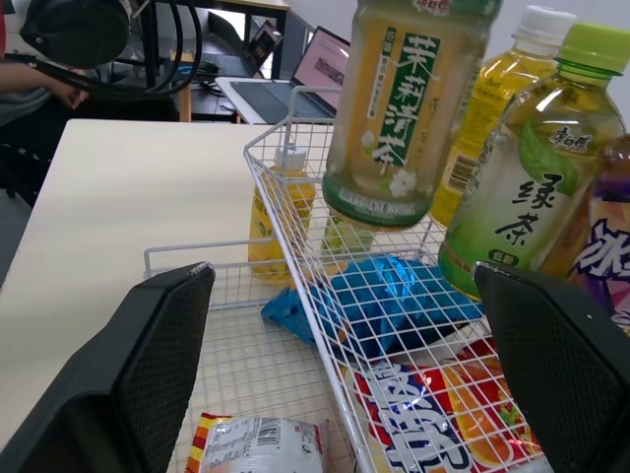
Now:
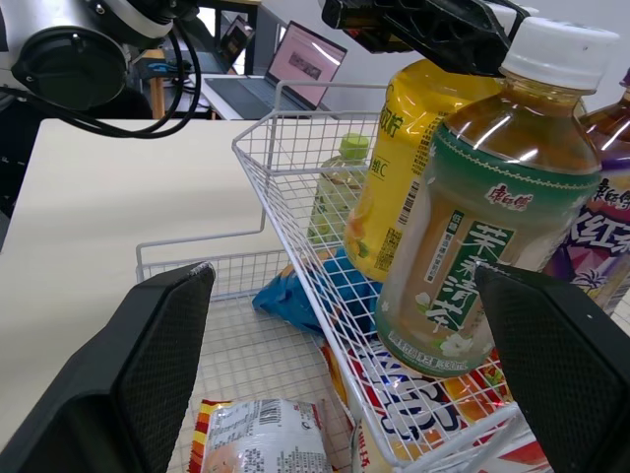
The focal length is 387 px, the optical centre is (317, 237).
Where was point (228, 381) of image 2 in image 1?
[231, 394]
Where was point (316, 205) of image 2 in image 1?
[329, 216]
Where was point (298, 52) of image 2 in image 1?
[324, 57]
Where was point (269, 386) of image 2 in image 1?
[272, 402]
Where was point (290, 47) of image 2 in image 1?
[317, 52]
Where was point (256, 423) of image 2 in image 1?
[254, 443]
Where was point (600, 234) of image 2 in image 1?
out of view
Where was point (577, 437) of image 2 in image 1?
on the gripper
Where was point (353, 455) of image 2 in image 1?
out of view
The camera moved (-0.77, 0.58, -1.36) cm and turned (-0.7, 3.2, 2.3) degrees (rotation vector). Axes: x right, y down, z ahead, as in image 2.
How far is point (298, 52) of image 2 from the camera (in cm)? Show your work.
Match in image 1: (324, 57)
Lens distortion: small
With the camera's turn undone = (324, 57) rotated by (0.7, -3.2, -2.3) degrees = (295, 51)
Shift in x = 295 − 298 = -3 px, too small to triangulate
Estimated depth ≈ 119.2 cm
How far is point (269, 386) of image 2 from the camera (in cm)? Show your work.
Match in image 1: (272, 402)
Lens distortion: small
With the camera's turn undone = (272, 402) rotated by (0.7, -3.2, -2.3) degrees = (257, 400)
Shift in y = 400 − 386 = 14 px
Pixels from centre = 400 − 237 = 163 px
Depth = (focal length × move down − pixels from centre × move ahead) ÷ shift = (387 × 0.58 − 163 × (-1.36)) ÷ 14 = (224.46 − (-221.68)) ÷ 14 = 446.14 ÷ 14 = 31.9 cm
